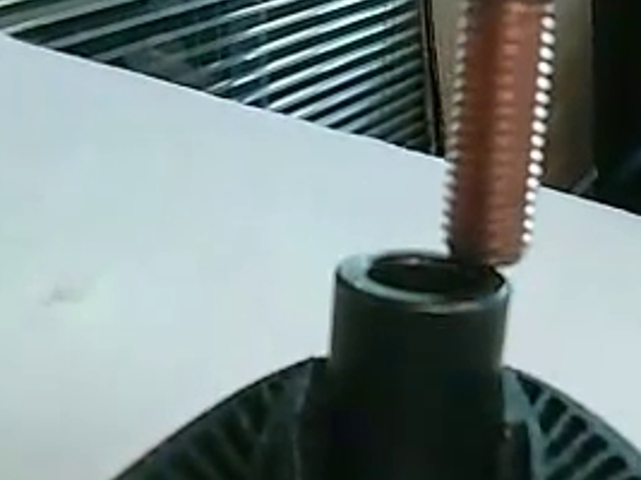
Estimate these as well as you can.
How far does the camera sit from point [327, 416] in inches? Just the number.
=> 5.0
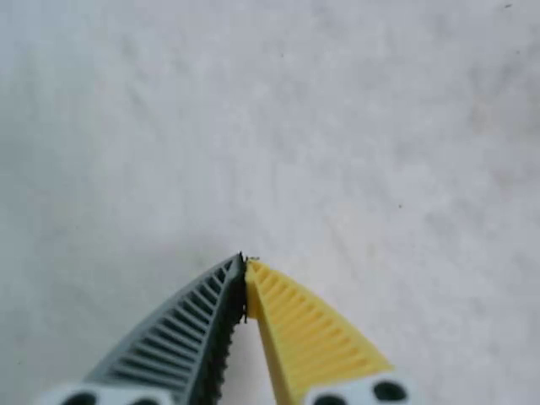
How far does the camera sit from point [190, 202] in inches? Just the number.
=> 6.0
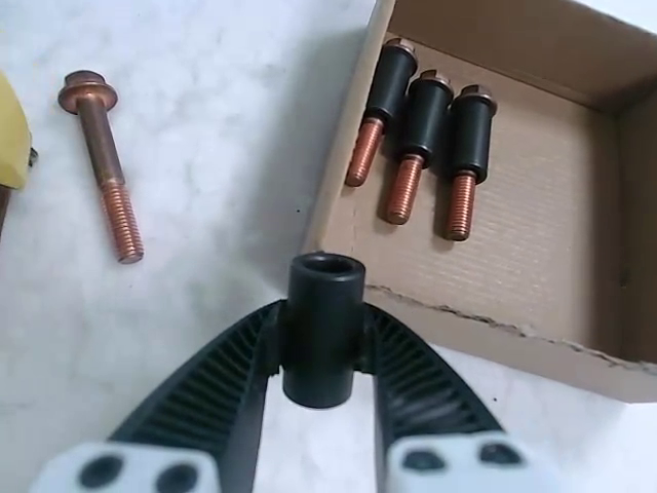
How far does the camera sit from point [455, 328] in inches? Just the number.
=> 6.0
